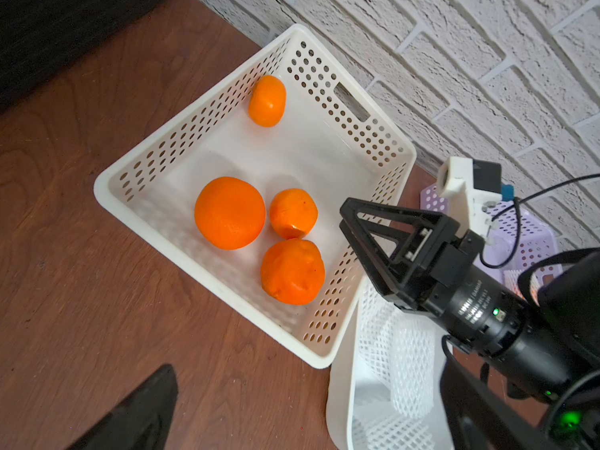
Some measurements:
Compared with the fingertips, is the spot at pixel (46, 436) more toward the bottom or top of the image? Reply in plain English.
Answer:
The spot at pixel (46, 436) is nearer the bottom of the image than the fingertips.
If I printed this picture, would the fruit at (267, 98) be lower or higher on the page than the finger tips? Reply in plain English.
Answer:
The fruit at (267, 98) is higher in the picture.
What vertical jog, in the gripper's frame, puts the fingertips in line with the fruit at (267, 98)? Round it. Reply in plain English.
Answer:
In the gripper's frame, the vertical correction needed to align with the fruit at (267, 98) is 6 cm up.
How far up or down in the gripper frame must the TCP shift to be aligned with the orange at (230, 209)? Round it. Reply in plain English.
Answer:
The gripper's vertical error to the orange at (230, 209), expressed in its own frame, is 3 cm down.
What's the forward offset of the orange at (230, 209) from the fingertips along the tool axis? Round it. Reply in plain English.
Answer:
Along the tool axis, the orange at (230, 209) sits beyond the tool tip by 19 cm.
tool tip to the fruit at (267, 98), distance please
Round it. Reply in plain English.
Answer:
From the fingertips, the distance to the fruit at (267, 98) comes to 34 cm.
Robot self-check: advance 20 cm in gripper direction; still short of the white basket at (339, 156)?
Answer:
Yes.
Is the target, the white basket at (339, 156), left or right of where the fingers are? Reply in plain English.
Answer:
Relative to my fingers, the white basket at (339, 156) is on my right.
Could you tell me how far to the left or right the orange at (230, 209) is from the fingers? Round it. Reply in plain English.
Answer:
Centering the tool tip on the orange at (230, 209) calls for a sideways translation of 8 cm to the left.
